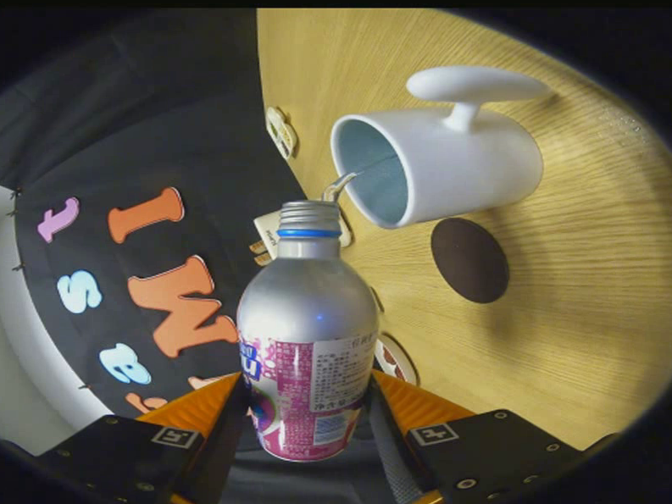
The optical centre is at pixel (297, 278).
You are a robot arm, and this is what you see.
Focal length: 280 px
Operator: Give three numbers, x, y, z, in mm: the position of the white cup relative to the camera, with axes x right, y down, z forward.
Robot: [73, -64, 103]
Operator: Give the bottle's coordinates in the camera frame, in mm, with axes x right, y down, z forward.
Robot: [4, 13, 102]
